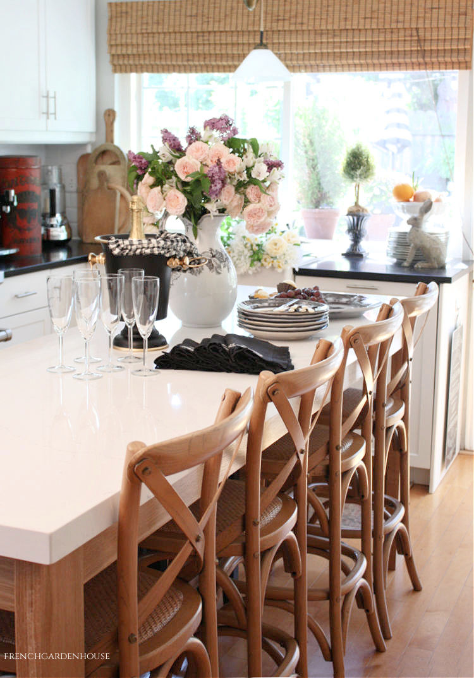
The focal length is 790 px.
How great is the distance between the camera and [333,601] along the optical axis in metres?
2.12

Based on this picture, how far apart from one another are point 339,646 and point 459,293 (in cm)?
208

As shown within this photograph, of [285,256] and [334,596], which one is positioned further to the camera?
[285,256]

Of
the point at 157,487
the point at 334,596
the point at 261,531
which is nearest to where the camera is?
the point at 157,487

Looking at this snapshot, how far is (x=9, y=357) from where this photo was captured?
6.59 feet

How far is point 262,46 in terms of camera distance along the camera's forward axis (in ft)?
10.5

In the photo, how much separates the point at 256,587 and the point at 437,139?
309 centimetres

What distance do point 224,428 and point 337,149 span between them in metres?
3.39

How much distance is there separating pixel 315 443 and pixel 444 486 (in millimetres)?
1666

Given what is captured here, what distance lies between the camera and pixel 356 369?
2158 mm

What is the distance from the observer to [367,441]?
2.31 m

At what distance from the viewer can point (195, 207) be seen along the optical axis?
2.34 metres

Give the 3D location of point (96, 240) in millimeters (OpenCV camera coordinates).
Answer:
(-402, -282, 2266)

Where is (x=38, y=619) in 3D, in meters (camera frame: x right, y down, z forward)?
(-0.26, 0.37, 1.05)

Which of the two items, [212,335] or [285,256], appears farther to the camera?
[285,256]

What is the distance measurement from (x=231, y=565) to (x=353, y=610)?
2.55 feet

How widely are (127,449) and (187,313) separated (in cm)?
136

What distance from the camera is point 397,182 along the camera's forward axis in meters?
4.23

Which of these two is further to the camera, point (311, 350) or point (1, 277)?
point (1, 277)

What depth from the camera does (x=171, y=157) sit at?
2334 mm

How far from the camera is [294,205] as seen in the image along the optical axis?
4453 mm

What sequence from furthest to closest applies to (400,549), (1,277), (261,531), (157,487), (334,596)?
(1,277), (400,549), (334,596), (261,531), (157,487)

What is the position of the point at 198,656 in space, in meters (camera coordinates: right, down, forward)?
(-0.07, 0.57, 1.43)
